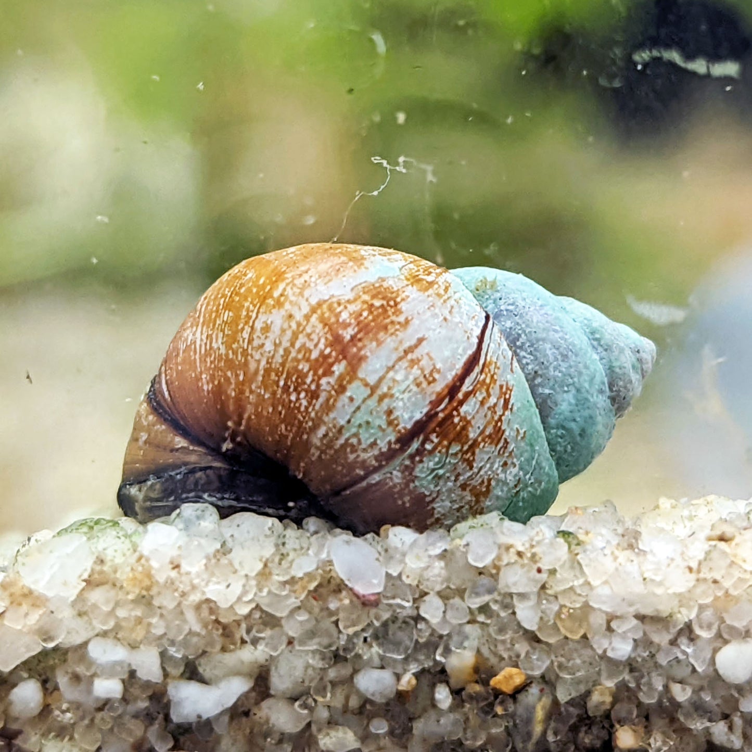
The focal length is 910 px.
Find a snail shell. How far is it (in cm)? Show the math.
Pixel: (378, 394)
Edges: (137, 413), (648, 368)
Size in pixels = sqrt((648 - 137)**2 + (413 - 368)**2) = 513 px
Physical size ~ 2.4 cm
Depth = focal length * physical size / size in pixels = 910 * 2.4 / 513 = 4.3 cm
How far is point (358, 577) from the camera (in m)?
0.04
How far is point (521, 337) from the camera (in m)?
0.05
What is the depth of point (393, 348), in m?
0.04
